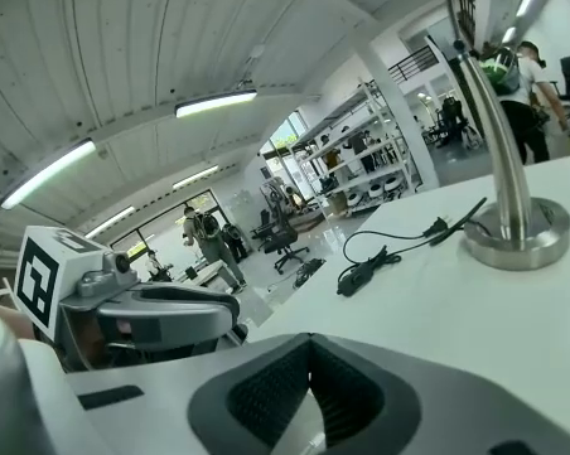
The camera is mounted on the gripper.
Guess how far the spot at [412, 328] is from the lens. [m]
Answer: In this image, the depth of the spot at [412, 328] is roughly 0.16 m.
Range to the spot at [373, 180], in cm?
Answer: From the lens, the spot at [373, 180] is about 307 cm away.
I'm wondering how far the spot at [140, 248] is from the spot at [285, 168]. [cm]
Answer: The distance of the spot at [285, 168] from the spot at [140, 248] is about 443 cm.
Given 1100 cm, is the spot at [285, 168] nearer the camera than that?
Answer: Yes.
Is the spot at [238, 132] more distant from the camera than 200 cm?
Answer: Yes.
